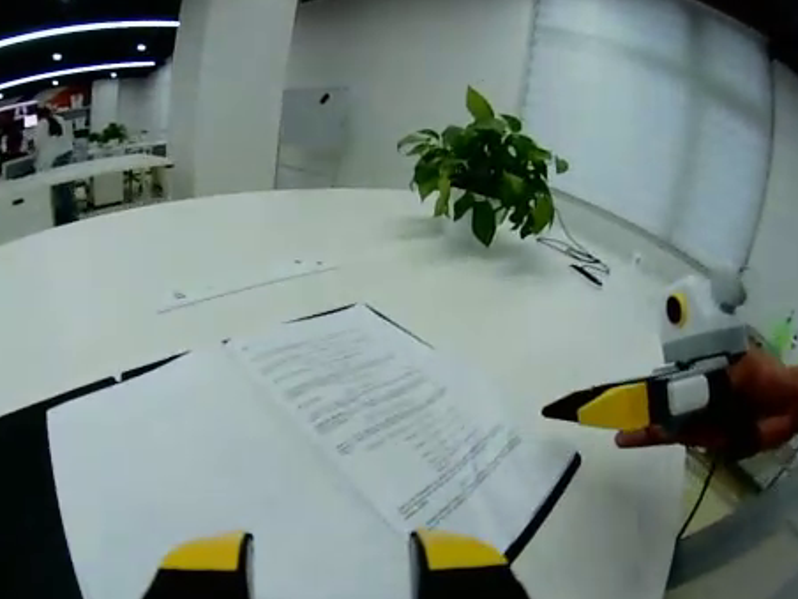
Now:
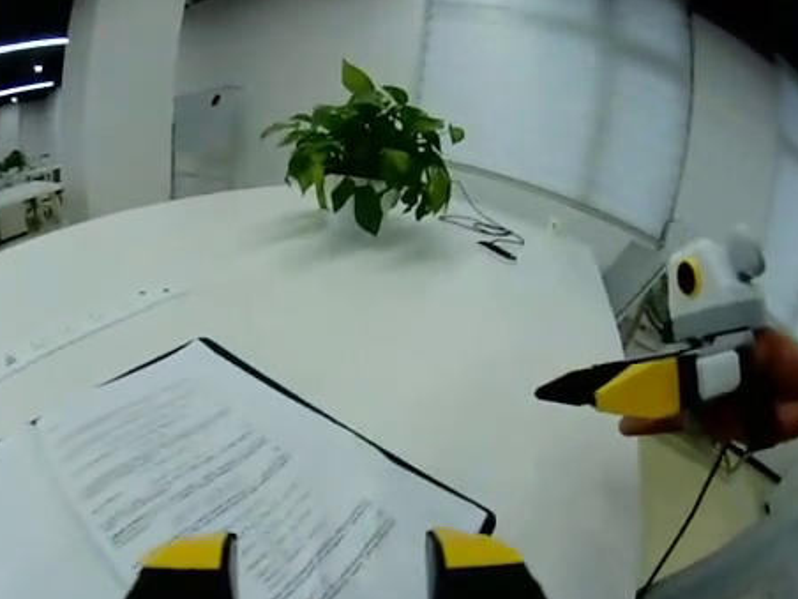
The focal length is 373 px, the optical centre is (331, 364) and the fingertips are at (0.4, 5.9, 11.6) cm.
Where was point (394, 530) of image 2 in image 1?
[519, 446]
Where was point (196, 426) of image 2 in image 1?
[371, 361]
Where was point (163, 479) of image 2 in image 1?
[354, 391]
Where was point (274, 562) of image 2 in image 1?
[439, 455]
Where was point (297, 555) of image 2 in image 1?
[455, 453]
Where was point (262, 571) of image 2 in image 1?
[432, 459]
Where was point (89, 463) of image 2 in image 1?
[288, 374]
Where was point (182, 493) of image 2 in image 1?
[369, 403]
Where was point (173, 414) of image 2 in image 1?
[352, 350]
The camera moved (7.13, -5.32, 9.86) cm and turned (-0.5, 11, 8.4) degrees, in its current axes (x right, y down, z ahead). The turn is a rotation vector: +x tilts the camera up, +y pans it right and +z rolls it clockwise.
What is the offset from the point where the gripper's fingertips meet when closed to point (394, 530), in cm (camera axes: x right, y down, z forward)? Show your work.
In image 1: (519, 446)
Lens distortion: noticeable, but triangulation still works here
Without the rotation = (519, 446) rotated by (0.5, -11, -8.4) degrees = (445, 415)
Disparity in y = 415 − 530 = -115 px
Pixels from centre = 415 − 364 = 51 px
Depth = (focal length × move down − pixels from centre × move ahead) / disparity = (373 × (-5.32) − 51 × 9.86) / (-115) = (-1984.36 − 502.86) / (-115) = -2487.22 / (-115) = 21.6 cm
Right of the camera ≈ 4.0 cm
Down from the camera ≈ 10.4 cm
Offset = (right, down, depth) − fingertips = (4.0, 10.4, 21.6) − (0.4, 5.9, 11.6) = (3.6, 4.5, 10.0) cm
Between the fingers? no
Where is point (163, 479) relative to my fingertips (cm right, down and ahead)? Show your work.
In image 1: (354, 391)
Lens distortion: too large to triangulate
Depth ≈ 21.8 cm
Right of the camera ≈ -11.0 cm
Down from the camera ≈ 7.5 cm
Offset = (right, down, depth) − fingertips = (-11.0, 7.5, 21.8) − (0.4, 5.9, 11.6) = (-11.4, 1.6, 10.2) cm
Between the fingers? no
